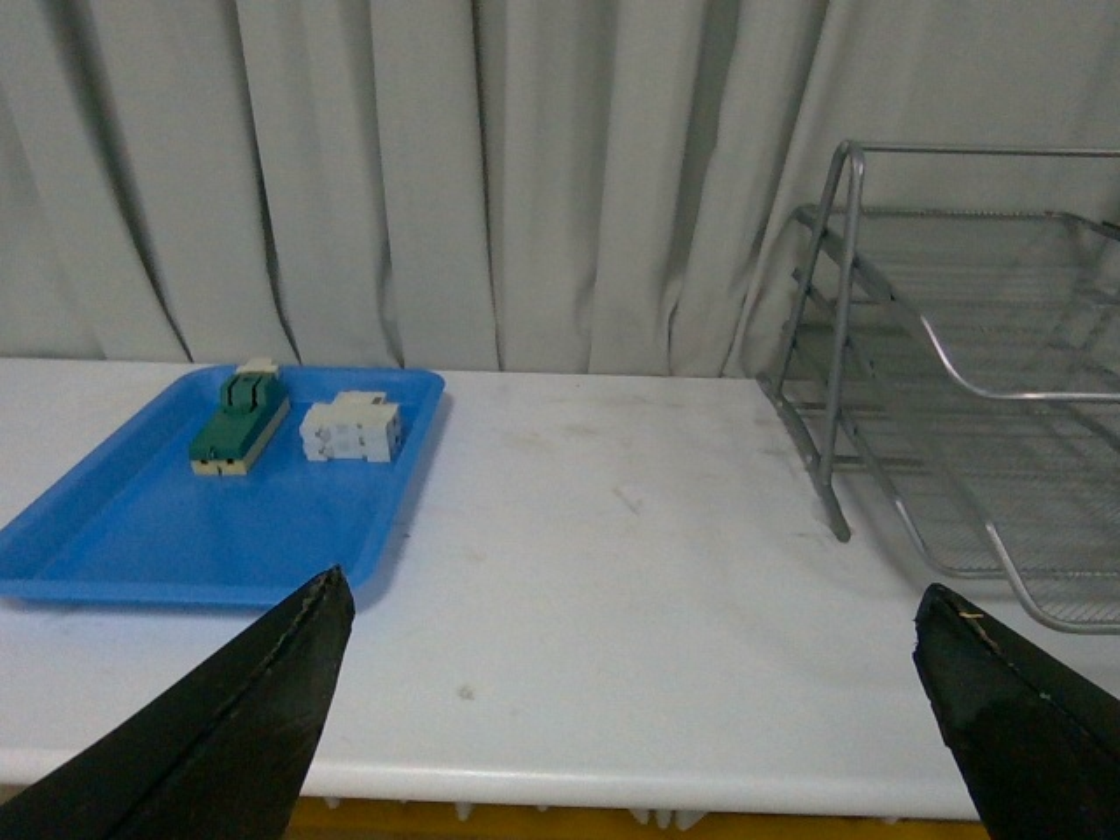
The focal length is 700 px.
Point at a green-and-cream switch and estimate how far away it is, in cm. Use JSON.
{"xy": [235, 426], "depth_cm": 60.5}
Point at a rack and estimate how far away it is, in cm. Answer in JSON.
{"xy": [952, 378], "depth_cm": 40.2}
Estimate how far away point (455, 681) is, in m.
0.41
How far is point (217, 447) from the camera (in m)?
0.58
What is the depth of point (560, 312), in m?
0.73
